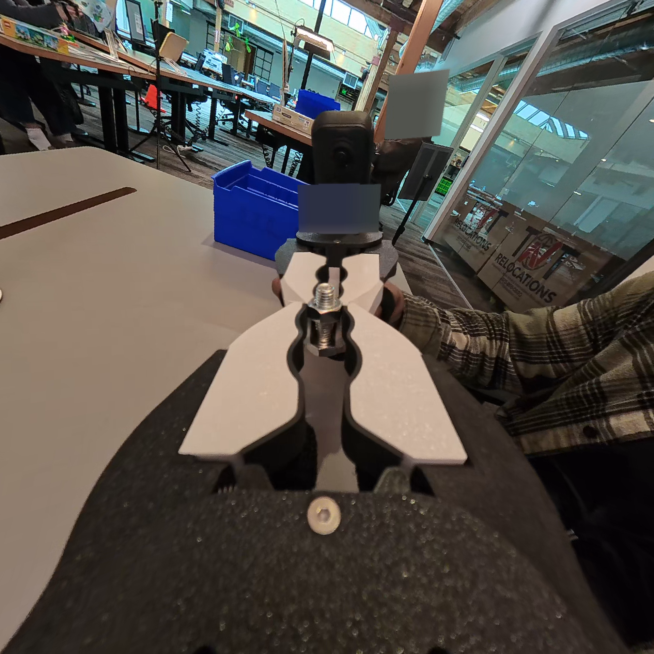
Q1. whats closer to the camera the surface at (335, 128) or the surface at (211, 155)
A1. the surface at (335, 128)

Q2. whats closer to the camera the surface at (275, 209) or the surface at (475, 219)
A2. the surface at (275, 209)

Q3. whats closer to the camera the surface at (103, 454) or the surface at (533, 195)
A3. the surface at (103, 454)

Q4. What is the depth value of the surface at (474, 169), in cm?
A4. roughly 358 cm

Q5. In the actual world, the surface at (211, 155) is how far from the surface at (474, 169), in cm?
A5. roughly 348 cm

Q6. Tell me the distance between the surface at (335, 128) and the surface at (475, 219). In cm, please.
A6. roughly 390 cm

